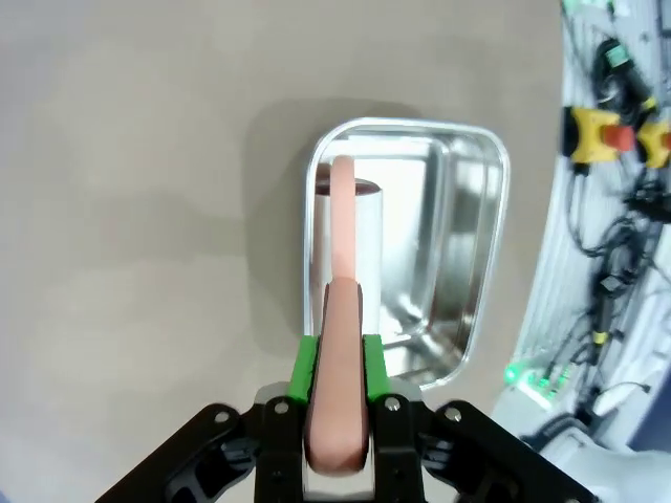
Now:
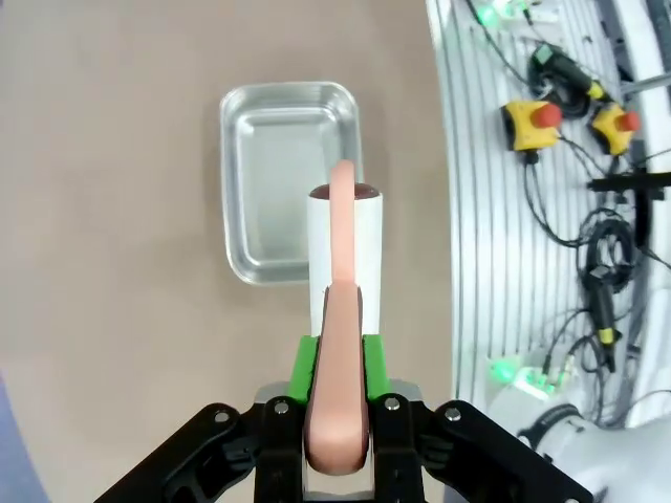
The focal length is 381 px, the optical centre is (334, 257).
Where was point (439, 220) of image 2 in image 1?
[524, 278]
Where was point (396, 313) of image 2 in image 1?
[460, 375]
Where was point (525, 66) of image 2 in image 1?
[591, 59]
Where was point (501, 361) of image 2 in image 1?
[511, 363]
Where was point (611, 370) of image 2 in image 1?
[594, 365]
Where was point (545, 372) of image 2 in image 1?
[547, 377]
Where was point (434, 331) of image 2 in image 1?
[489, 385]
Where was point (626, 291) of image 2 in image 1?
[625, 295]
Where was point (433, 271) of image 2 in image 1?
[504, 331]
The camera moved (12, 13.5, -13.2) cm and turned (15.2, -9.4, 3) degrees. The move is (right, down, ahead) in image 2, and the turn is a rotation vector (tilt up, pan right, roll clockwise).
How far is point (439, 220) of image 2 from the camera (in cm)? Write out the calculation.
Same point in image 1: (524, 278)
Lens distortion: too large to triangulate
Depth by eye ~ 42.0 cm
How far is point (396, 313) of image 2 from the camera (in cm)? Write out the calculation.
Same point in image 1: (460, 375)
Lens distortion: too large to triangulate
Depth by eye ~ 42.2 cm
